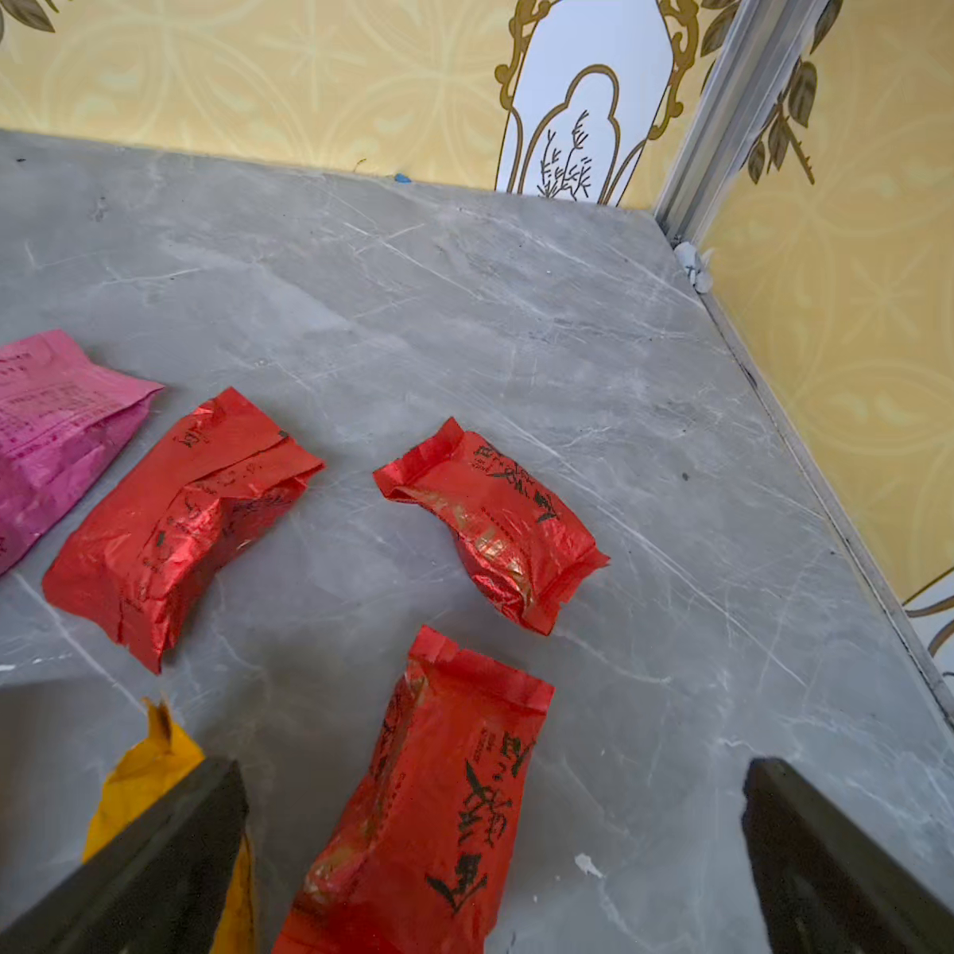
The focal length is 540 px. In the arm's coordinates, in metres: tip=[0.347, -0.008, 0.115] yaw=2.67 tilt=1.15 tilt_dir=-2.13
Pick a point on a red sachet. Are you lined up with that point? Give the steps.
Red sachet: at (401, 889)
Spot straight below the gripper: (433, 840)
Offset right in the picture ≈ -0.008 m
Offset up in the picture ≈ -0.011 m
Picture right, in the arm's axes = (cos(yaw), sin(yaw)) = (cos(2.67), sin(2.67)) = (-0.891, 0.454)
Picture up, in the arm's axes = (-sin(yaw), cos(yaw)) = (-0.454, -0.891)
Move = offset right × picture right + offset up × picture up = -0.008 × (-0.891, 0.454) + (-0.011) × (-0.454, -0.891) = (0.012, 0.006) m
New position = tip + move = (0.347, -0.008) + (0.012, 0.006) = (0.359, -0.002) m
Length of the move = √(0.012² + 0.006²) = 0.013 m
Lined up (within 0.02 m)? 0.013 < 0.02, so yes
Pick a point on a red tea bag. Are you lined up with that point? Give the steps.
Red tea bag: at (529, 551)
Spot straight below the gripper: (433, 840)
Offset right in the picture ≈ 0.035 m
Offset up in the picture ≈ 0.099 m
Picture right, in the arm's axes = (cos(yaw), sin(yaw)) = (cos(2.67), sin(2.67)) = (-0.891, 0.454)
Picture up, in the arm's axes = (-sin(yaw), cos(yaw)) = (-0.454, -0.891)
Move = offset right × picture right + offset up × picture up = 0.035 × (-0.891, 0.454) + 0.099 × (-0.454, -0.891) = (-0.076, -0.072) m
New position = tip + move = (0.347, -0.008) + (-0.076, -0.072) = (0.271, -0.080) m
Length of the move = √((-0.076)² + (-0.072)²) = 0.105 m
Lined up (within 0.02 m)? 0.105 ≥ 0.02, so no
